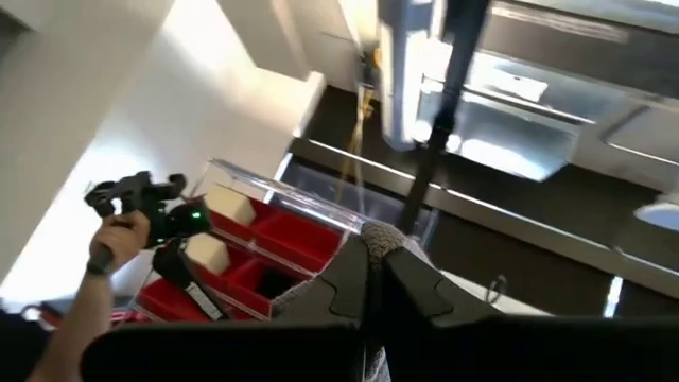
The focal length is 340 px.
Input: So how far away from us is the spot at pixel (275, 329) in this picture?
a: 5cm b: 3cm
Output: b
Input: how far away is the spot at pixel (66, 68) from the spot at pixel (34, 162)
a: 46cm b: 21cm
Output: a
Input: Could you work out the distance between the spot at pixel (608, 248) and the spot at pixel (273, 129)?
a: 151cm b: 48cm c: 268cm d: 85cm
Output: c
Input: does the spot at pixel (34, 162) sit closer to the lens than the spot at pixel (385, 172) does
a: No b: Yes
Output: b
Input: which one is more distant the spot at pixel (66, 68) or the spot at pixel (608, 248)
a: the spot at pixel (66, 68) b: the spot at pixel (608, 248)
Output: b
Input: I want to know how far the spot at pixel (273, 129) is from the camera.
a: 111cm b: 72cm c: 174cm d: 271cm
Output: d
Input: Depth reading at the spot at pixel (566, 265)?
a: 253cm b: 136cm
Output: a
